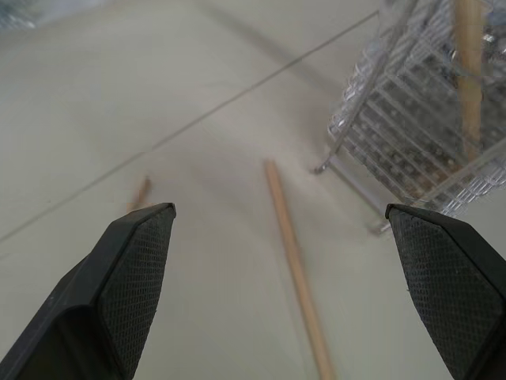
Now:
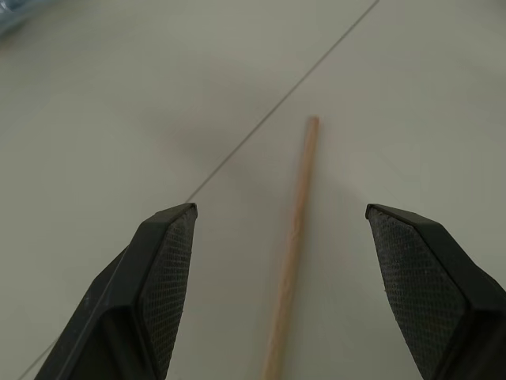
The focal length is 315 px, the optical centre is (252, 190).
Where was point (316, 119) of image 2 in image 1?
[157, 172]
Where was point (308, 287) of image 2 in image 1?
hidden
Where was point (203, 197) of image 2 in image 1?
[49, 212]
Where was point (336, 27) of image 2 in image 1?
[197, 109]
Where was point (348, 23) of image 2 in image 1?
[207, 109]
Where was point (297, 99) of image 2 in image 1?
[149, 154]
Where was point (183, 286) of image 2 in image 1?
on the gripper
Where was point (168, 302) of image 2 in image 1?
on the gripper
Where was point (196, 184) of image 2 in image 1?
[47, 201]
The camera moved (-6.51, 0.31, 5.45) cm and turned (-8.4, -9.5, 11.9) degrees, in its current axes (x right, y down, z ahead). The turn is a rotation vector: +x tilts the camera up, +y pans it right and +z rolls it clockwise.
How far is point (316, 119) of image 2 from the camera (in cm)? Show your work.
In image 1: (157, 172)
Lens distortion: small
With the camera's turn undone = (157, 172) rotated by (8.4, 9.5, -11.9) degrees = (204, 141)
Shift in x = 204 - 316 = -112 px
Pixels from centre = 204 - 252 = -48 px
Depth = (focal length × move right - pixels from centre × move ahead) / shift = (315 × (-6.51) - (-48) × 5.45) / (-112) = (-2050.65 - (-261.6)) / (-112) = -1789.05 / (-112) = 16.0 cm
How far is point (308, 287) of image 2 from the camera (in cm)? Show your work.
In image 1: hidden, so can't triangulate
Estimated depth ≈ 12.8 cm
